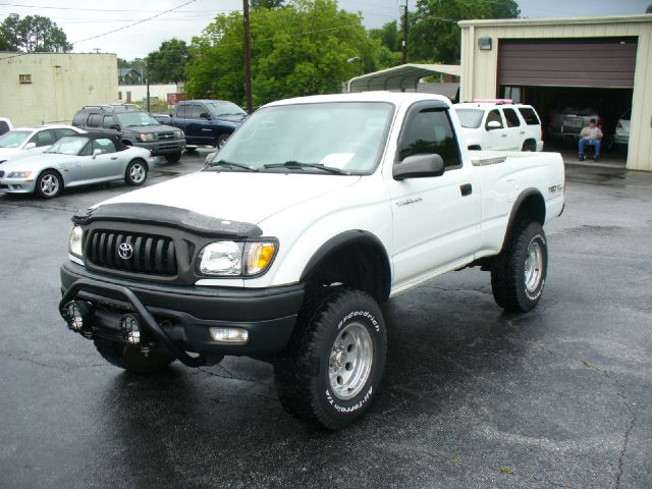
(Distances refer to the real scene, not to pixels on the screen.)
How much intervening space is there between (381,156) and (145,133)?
60.0 ft

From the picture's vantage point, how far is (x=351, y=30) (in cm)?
6131

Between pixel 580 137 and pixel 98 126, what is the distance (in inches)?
642

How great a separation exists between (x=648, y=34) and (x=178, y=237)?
20082 mm

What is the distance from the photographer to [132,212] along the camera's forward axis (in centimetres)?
407

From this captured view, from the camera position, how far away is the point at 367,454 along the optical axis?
3969 millimetres

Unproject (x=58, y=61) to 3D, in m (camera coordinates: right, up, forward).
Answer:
(-17.36, 11.87, 45.97)

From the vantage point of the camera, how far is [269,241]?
12.5 feet

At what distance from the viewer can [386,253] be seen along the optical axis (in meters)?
4.61

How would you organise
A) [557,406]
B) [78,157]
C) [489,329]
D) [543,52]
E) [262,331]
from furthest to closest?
[543,52] > [78,157] > [489,329] > [557,406] > [262,331]

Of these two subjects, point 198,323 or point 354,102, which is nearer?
point 198,323

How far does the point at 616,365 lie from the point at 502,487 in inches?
84.3

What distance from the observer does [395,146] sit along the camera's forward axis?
4941mm

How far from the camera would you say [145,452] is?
407cm

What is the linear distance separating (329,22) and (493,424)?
57619 millimetres

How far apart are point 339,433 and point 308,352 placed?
619mm

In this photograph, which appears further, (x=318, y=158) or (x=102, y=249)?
(x=318, y=158)

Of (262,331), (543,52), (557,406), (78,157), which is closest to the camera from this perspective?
(262,331)

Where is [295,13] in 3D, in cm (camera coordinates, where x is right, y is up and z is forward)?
(-249, 1914, 5875)

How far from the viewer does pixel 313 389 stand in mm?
3979

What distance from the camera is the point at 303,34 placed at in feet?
187

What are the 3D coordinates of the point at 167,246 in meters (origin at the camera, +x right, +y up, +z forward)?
(-0.88, -0.01, 3.93)
